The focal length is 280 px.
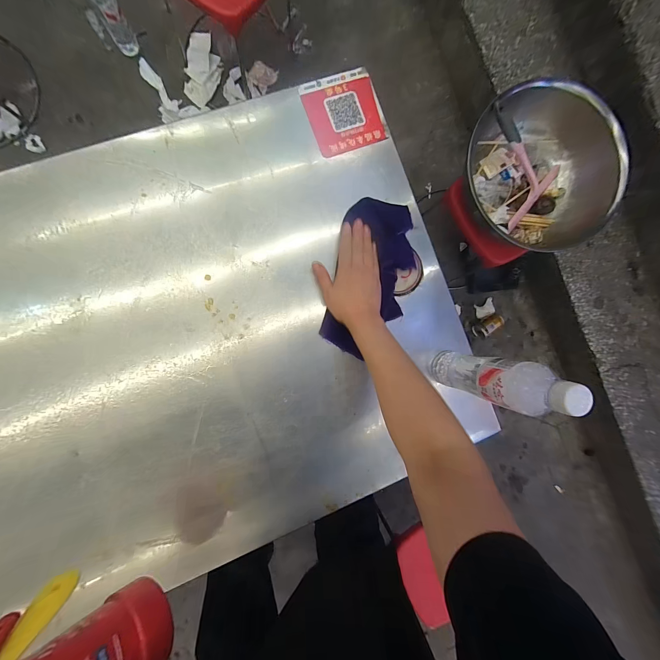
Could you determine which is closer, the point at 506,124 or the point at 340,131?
the point at 340,131

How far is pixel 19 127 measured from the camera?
834 millimetres

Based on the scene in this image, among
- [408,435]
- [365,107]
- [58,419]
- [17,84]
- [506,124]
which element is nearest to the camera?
[408,435]

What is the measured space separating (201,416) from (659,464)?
1.34 meters

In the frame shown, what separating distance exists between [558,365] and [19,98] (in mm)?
1942

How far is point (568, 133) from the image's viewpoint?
657 mm

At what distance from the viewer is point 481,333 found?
1005mm

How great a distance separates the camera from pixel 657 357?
0.88 metres

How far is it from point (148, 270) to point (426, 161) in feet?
3.15

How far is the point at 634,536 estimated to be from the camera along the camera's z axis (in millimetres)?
968

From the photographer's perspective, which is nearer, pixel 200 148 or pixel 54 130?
pixel 200 148

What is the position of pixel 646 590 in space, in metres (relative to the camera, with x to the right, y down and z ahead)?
(1.124, 0.926, 0.989)

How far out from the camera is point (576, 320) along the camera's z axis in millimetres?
896

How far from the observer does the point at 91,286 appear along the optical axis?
42.0cm

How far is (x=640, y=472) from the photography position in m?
0.90

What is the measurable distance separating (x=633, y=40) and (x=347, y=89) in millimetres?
891

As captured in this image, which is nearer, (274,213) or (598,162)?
(274,213)

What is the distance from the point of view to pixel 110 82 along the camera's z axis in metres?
0.85

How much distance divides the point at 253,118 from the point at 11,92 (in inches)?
38.53

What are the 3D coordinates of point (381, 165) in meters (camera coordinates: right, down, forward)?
(0.088, -0.282, 0.475)

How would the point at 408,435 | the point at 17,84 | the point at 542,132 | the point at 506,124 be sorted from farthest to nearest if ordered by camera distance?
the point at 17,84 → the point at 542,132 → the point at 506,124 → the point at 408,435

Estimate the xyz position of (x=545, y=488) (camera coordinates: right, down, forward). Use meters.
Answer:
(0.816, 0.601, 1.053)

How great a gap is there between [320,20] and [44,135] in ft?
3.08
